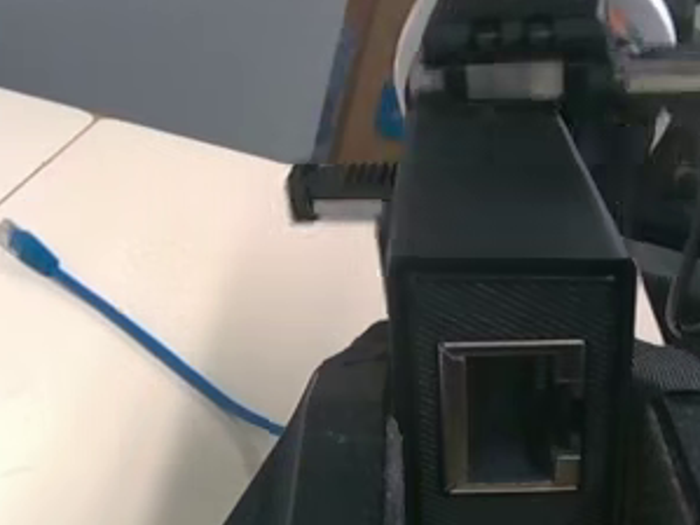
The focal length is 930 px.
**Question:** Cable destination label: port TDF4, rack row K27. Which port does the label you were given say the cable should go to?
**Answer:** TDF4

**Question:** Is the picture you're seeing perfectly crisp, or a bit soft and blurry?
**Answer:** A bit soft and blurry

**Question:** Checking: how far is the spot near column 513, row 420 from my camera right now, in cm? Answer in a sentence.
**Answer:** The camera sees the spot near column 513, row 420 at a depth of 7.8 cm.

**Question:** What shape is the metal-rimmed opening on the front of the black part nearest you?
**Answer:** Roughly rectangular

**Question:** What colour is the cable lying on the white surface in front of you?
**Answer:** Blue

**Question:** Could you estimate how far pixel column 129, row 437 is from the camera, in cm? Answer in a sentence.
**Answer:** From where the picture was taken, pixel column 129, row 437 is about 36.1 cm away.

